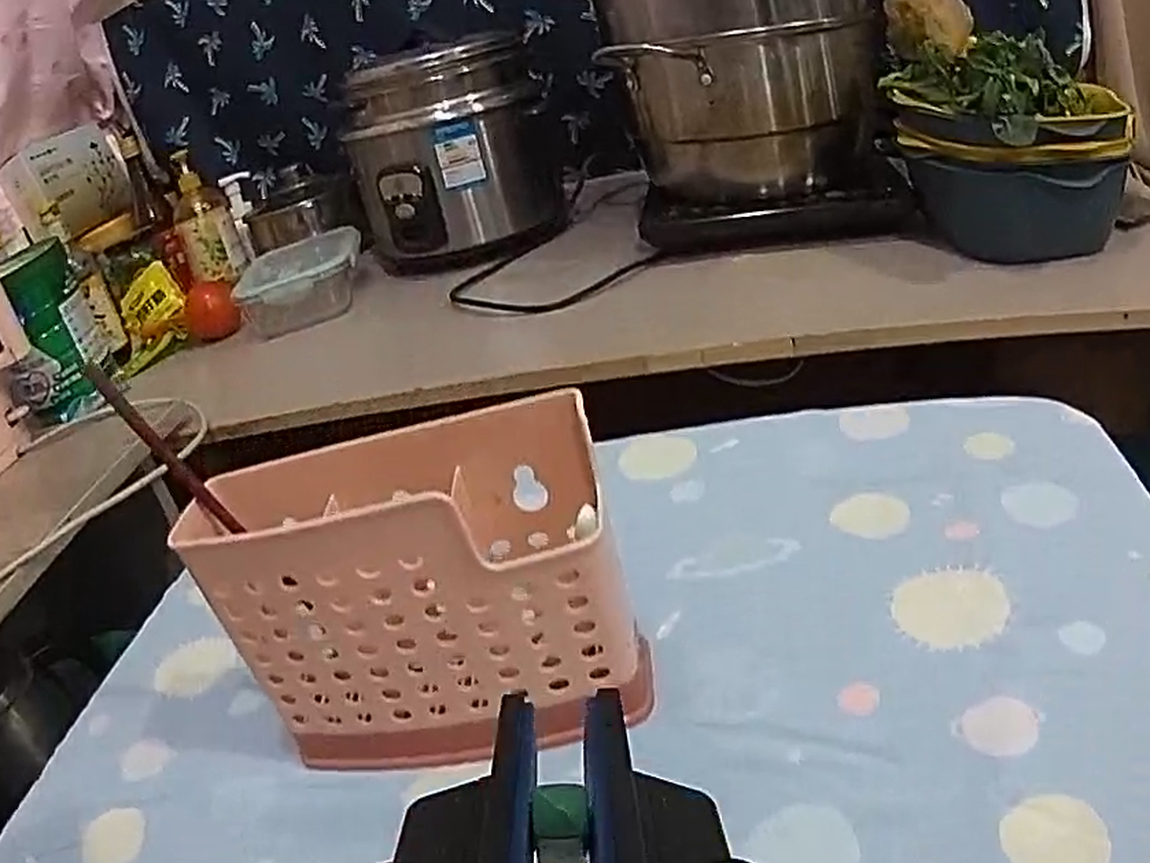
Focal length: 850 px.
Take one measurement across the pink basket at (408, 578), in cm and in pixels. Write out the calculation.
Real size ≈ 15.9 cm
Edges: (367, 438), (452, 761)
Size in the image = √((452 - 367)² + (761 - 438)²) = 334 px
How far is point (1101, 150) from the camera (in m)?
0.569
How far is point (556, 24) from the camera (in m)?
1.034
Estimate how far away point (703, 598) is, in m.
0.451
